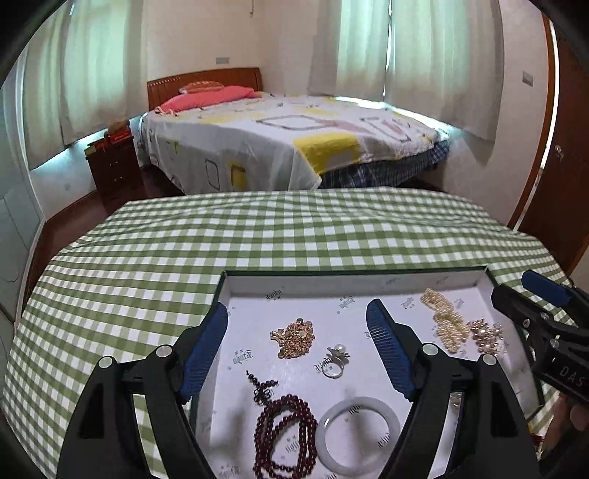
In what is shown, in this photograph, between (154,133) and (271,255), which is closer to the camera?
(271,255)

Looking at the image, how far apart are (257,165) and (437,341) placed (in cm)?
52.7

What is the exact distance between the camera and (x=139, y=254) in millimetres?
275

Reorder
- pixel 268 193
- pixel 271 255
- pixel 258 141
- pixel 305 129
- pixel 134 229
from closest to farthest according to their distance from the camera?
pixel 271 255 → pixel 134 229 → pixel 268 193 → pixel 258 141 → pixel 305 129

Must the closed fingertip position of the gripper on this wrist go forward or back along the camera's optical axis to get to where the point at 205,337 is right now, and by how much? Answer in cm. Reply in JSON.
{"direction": "back", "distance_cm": 4.5}

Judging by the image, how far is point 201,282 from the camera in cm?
24.5

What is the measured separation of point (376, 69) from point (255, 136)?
149.1 cm

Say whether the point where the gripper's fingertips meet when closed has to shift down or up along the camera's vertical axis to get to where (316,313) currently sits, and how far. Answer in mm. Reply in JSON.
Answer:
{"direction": "down", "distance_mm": 32}

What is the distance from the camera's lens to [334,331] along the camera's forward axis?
0.203 meters

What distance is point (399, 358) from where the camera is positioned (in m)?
0.075

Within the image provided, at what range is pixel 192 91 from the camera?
1502 millimetres

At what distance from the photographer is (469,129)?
103.3 centimetres

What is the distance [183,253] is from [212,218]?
8.3 cm

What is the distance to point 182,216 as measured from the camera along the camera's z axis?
0.344 m

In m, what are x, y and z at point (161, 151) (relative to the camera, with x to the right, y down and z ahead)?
(-0.867, -0.607, 1.156)

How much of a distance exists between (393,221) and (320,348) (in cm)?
23.2

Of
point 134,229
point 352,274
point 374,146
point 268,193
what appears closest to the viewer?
point 352,274

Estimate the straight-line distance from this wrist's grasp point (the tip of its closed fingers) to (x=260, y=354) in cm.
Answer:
8.7

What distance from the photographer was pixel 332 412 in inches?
5.48

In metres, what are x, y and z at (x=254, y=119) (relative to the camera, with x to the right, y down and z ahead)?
(-0.144, -0.424, 0.662)

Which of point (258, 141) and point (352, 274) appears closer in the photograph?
point (352, 274)

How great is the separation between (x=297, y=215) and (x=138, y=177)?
6.297ft

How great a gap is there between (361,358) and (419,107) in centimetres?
168.8

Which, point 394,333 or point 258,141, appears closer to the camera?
point 394,333

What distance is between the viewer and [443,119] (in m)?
1.116

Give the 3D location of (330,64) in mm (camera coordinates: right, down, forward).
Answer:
(285, -1562, 1460)

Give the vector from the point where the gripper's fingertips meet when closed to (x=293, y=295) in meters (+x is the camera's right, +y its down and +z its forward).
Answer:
(-0.004, 0.016, 0.102)
